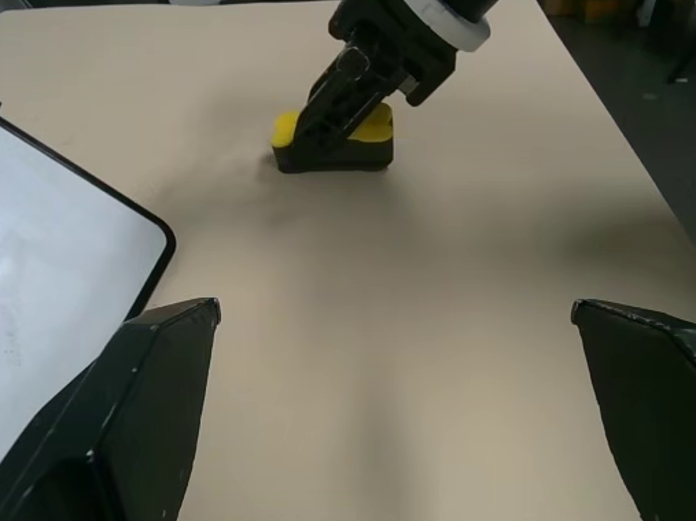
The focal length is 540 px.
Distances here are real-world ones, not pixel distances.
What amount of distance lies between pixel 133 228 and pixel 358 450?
136mm

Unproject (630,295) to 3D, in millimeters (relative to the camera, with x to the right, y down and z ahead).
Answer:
(119, 15, 224)

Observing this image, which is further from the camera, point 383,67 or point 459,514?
point 383,67

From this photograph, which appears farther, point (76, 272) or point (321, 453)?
point (76, 272)

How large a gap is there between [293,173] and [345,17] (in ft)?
0.288

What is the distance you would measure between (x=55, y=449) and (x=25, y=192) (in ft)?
0.595

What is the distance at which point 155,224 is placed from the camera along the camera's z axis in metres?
0.243

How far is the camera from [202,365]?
9.5 centimetres

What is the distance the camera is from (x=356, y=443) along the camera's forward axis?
176 millimetres

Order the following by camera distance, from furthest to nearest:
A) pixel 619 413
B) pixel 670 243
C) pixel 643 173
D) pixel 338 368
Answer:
pixel 643 173
pixel 670 243
pixel 338 368
pixel 619 413

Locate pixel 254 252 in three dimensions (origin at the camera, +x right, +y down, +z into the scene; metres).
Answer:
(-0.043, -0.003, 0.249)

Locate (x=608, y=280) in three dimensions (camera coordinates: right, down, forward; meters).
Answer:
(0.113, 0.009, 0.230)

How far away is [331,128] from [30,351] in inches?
6.94

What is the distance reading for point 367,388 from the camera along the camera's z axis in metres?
0.192

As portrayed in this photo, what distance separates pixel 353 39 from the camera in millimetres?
250

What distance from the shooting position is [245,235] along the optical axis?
0.258m

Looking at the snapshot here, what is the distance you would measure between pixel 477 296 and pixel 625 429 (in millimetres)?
142

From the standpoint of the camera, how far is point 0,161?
20.7cm

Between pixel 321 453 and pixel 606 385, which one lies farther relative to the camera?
pixel 321 453

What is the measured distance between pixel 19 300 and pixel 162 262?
61 millimetres

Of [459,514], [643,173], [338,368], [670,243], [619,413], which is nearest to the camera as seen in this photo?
[619,413]

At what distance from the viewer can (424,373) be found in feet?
0.642

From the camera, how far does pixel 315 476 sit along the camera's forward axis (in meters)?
0.167
